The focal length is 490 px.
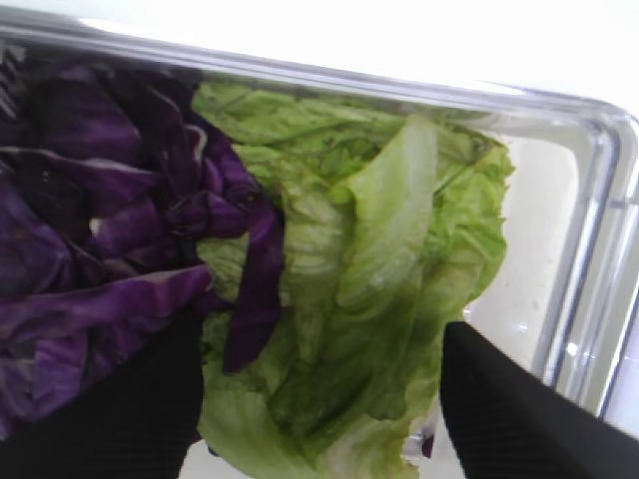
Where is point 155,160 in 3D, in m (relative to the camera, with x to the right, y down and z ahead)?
(-0.045, -0.017, 0.132)

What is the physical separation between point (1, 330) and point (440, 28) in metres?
0.155

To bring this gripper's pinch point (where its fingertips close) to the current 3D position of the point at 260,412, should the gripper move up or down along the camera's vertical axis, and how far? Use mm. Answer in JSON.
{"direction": "down", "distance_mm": 29}

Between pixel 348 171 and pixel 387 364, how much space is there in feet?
0.182

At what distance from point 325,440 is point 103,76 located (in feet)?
0.374

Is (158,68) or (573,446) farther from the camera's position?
(158,68)

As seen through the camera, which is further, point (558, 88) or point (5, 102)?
point (558, 88)

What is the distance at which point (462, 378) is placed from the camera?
3.68 inches

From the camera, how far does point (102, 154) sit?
0.411 ft

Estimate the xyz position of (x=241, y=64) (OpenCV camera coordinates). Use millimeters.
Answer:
(-20, -39, 119)

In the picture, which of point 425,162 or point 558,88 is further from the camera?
point 558,88

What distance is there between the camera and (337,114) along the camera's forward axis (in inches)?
5.10

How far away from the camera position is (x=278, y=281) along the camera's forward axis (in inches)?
5.55

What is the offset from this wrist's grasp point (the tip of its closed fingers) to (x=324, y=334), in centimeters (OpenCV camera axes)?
(0.1, -0.1, 2.0)

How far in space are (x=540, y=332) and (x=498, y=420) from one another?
0.102m

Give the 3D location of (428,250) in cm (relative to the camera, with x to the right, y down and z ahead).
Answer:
(2.9, 0.7, 13.2)

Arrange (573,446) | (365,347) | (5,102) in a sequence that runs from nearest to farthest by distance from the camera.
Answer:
(573,446) → (5,102) → (365,347)

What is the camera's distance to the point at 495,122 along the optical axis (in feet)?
0.451

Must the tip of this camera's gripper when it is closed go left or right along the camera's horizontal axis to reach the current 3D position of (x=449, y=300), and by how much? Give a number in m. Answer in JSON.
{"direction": "right", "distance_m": 0.035}

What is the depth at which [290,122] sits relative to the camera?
132mm

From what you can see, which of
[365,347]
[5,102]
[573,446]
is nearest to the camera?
[573,446]

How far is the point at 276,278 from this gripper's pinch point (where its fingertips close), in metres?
0.030

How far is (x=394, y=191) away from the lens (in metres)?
0.123

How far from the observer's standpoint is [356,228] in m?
0.122

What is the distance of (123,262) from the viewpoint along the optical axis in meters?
0.140

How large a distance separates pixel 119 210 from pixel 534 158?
0.125m

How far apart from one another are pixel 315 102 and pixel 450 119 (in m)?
0.037
